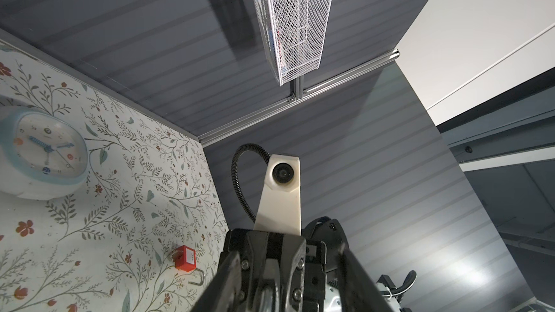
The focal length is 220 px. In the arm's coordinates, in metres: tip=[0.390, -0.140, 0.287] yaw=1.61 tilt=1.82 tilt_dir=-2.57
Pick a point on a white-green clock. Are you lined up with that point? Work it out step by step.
White-green clock: at (34, 150)
Where the gripper would land if lowered straight down: below the picture
Error right in the picture ≈ -0.180 m
Error up in the picture ≈ 0.151 m
Picture right, in the arm's axes = (cos(yaw), sin(yaw)) = (cos(1.61), sin(1.61)) = (-0.039, 0.999)
Picture up, in the arm's axes = (-sin(yaw), cos(yaw)) = (-0.999, -0.039)
Move = error right × picture right + error up × picture up = -0.180 × (-0.039, 0.999) + 0.151 × (-0.999, -0.039) = (-0.144, -0.186) m
New position = tip + move = (0.390, -0.140) + (-0.144, -0.186) = (0.246, -0.326) m
Length of the move = √((-0.144)² + (-0.186)²) = 0.235 m
Lined up (within 0.02 m)? 0.235 ≥ 0.02, so no
